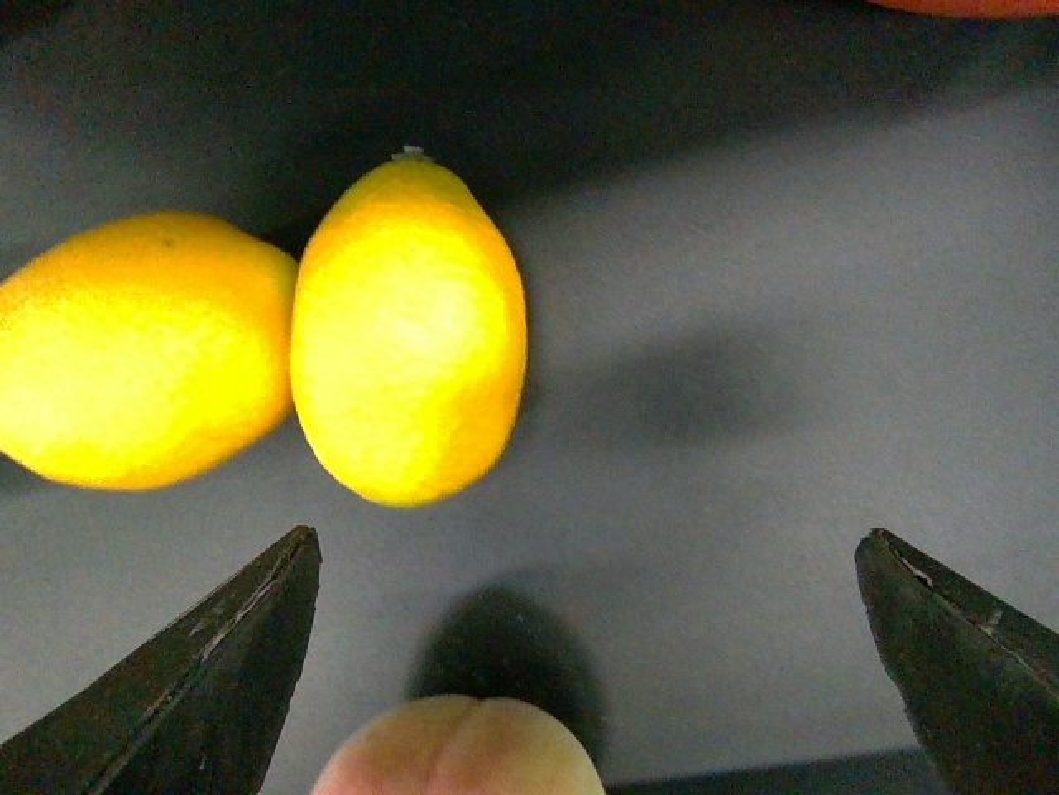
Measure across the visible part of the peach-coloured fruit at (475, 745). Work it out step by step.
Real size ≈ 6.3 cm
Opposite edges: (341, 745), (581, 745)
Size in pixels = 581 - 341 = 240 px
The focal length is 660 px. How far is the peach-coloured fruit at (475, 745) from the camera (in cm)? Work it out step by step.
Distance = focal length · real size / size in pixels = 660 · 6.3 / 240 = 17.3 cm
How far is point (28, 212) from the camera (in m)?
0.209
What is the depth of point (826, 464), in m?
0.177
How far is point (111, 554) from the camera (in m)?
0.220
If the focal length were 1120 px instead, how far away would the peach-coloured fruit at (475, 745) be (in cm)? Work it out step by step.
Distance = focal length · real size / size in pixels = 1120 · 6.3 / 240 = 29.4 cm
